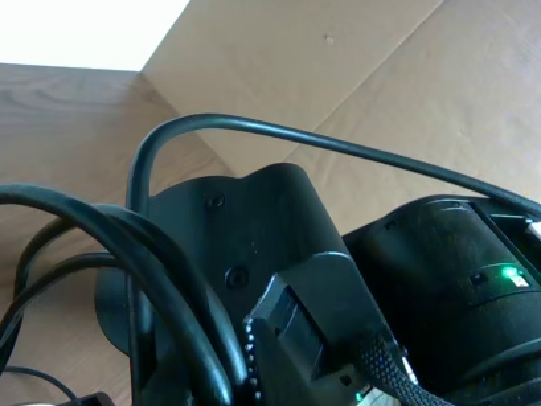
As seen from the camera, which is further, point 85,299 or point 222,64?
point 222,64

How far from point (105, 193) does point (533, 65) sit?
78.9cm

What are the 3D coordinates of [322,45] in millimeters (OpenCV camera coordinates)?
(106, -330, 905)

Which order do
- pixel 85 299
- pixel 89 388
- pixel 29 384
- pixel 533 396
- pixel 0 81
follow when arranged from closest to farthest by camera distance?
pixel 533 396
pixel 29 384
pixel 89 388
pixel 85 299
pixel 0 81

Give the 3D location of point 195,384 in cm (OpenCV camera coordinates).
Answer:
(-1.2, 2.9, 6.9)

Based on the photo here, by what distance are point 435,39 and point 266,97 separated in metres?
0.355

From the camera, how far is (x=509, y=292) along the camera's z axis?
0.157m

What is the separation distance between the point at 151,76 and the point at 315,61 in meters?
0.401

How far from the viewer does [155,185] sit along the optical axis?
2.447 feet

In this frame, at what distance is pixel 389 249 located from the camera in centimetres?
18.1

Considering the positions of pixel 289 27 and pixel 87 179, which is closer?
pixel 87 179

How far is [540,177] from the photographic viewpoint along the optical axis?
2.844 feet

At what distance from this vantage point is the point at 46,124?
63.0cm

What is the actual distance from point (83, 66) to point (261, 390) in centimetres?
90.3

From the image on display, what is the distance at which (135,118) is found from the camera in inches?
33.77

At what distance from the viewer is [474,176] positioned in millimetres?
900

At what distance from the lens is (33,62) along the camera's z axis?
0.706 metres

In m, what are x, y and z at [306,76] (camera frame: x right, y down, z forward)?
(0.075, -0.274, 0.931)

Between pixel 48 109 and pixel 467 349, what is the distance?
0.694m

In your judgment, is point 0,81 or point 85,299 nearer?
point 85,299

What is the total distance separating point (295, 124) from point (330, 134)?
0.078m

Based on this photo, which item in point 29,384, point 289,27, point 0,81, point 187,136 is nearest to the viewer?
point 29,384

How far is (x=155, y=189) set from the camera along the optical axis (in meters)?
0.736
